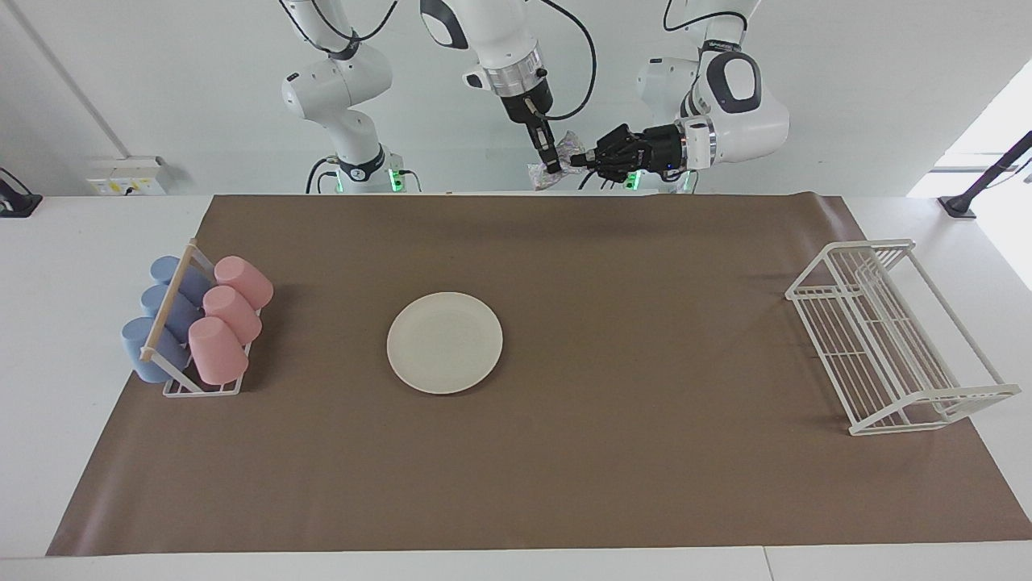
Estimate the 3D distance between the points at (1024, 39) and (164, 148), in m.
2.991
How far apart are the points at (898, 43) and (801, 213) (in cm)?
90.9
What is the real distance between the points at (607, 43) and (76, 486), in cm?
169.4
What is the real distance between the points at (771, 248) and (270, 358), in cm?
111.9
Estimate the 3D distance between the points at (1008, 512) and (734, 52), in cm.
90.0
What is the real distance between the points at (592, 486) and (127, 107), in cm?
193.1
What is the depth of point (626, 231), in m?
1.185
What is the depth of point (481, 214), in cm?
121.0
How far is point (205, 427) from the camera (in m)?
0.891
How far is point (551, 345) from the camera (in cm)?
100.0
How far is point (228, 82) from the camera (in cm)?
162.8
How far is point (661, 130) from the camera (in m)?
0.810
